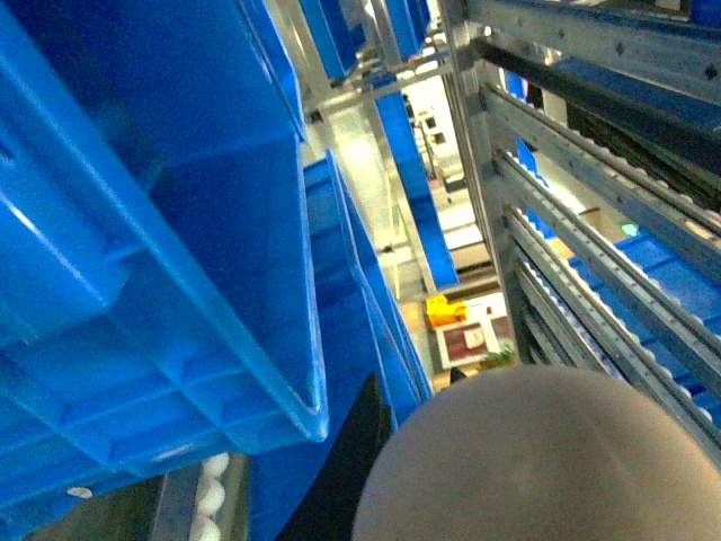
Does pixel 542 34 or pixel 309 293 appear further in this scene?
pixel 542 34

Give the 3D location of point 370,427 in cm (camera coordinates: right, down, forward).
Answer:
(0.0, 3.2, 9.7)

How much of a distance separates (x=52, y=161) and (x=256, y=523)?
1.346ft

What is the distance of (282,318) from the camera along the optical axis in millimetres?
258

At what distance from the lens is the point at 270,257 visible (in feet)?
1.043

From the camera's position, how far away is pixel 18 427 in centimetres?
15.4

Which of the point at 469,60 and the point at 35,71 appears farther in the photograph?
the point at 469,60

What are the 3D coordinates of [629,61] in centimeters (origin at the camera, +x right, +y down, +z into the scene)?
(24.9, -21.2, 43.4)

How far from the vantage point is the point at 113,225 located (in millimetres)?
108

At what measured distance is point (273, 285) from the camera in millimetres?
287

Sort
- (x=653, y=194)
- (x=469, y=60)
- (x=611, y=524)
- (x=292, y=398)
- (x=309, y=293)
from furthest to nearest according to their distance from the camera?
(x=469, y=60) > (x=653, y=194) > (x=309, y=293) > (x=292, y=398) > (x=611, y=524)

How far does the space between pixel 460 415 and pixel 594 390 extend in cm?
2.3

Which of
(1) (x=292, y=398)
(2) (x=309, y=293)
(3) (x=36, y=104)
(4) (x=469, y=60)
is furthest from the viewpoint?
(4) (x=469, y=60)

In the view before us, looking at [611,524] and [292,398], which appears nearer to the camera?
[611,524]

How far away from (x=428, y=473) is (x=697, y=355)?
1.840 ft

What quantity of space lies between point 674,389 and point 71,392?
0.727 m

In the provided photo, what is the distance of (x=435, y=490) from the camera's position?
7.3cm

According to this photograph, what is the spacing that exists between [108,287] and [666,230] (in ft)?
1.757

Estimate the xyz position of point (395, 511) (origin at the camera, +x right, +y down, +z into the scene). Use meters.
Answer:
(0.004, 0.038, 0.074)

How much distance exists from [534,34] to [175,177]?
0.485 meters

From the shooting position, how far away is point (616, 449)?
7.0 cm

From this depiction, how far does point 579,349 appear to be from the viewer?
930mm

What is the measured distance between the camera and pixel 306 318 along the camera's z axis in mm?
251
